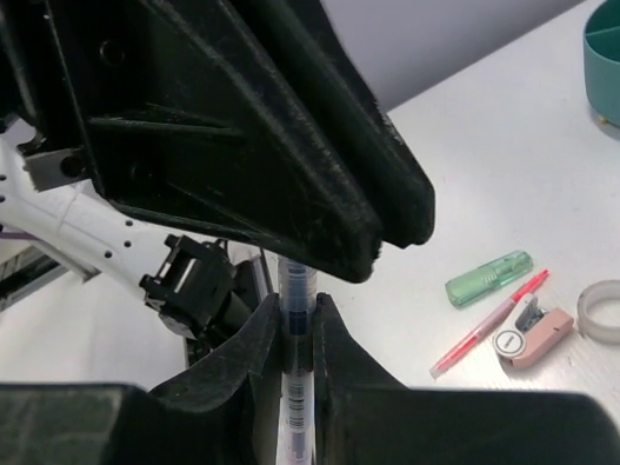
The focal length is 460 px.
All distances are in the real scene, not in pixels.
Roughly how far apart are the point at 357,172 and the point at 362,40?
24.59 inches

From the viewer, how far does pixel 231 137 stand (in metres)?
0.095

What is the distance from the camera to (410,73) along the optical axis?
0.706 m

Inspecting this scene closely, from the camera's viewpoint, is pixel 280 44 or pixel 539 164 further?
pixel 539 164

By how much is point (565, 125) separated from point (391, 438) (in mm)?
582

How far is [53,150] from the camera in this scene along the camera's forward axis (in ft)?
0.419

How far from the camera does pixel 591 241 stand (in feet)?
1.391

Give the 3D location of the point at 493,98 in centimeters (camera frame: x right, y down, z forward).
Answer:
(24.0, -17.5, 60.1)

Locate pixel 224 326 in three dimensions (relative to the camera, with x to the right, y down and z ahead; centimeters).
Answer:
(-9.2, 10.1, 49.3)

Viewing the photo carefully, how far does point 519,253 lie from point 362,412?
1.488ft

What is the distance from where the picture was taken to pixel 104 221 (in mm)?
431

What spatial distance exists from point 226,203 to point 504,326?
0.345 metres

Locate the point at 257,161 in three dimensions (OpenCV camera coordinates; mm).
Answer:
(-10, -14, 92)

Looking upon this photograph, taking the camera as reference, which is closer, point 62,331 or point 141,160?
point 141,160

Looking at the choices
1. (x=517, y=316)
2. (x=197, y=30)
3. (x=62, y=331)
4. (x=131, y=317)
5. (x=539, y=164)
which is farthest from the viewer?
(x=62, y=331)

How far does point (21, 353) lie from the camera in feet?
2.393

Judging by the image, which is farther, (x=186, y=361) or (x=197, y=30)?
(x=186, y=361)

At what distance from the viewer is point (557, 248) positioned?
43.5cm

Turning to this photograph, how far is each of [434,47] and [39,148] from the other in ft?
2.190

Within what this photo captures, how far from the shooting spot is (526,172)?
50.6 centimetres

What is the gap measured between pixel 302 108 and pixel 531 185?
470mm

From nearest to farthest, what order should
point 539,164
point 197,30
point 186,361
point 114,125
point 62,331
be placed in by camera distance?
point 197,30, point 114,125, point 539,164, point 186,361, point 62,331

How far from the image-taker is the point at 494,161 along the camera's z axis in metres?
0.535
